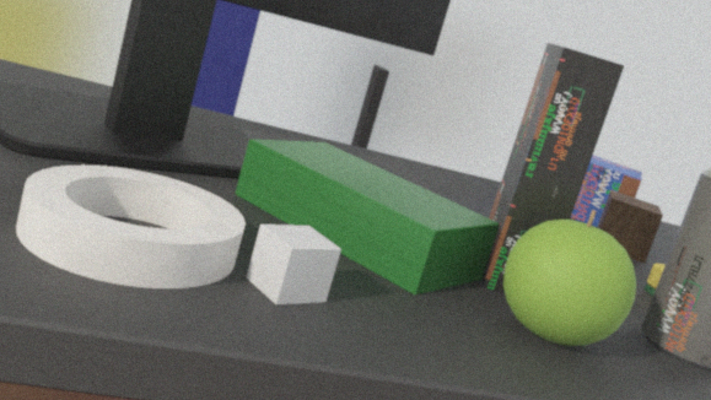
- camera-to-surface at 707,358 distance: 484 millimetres
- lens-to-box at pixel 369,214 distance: 498 millimetres
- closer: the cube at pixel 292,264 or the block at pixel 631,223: the cube
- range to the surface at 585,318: 432 millimetres
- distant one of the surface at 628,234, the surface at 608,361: the surface at 628,234
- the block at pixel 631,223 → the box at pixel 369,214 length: 337 millimetres
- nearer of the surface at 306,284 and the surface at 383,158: the surface at 306,284
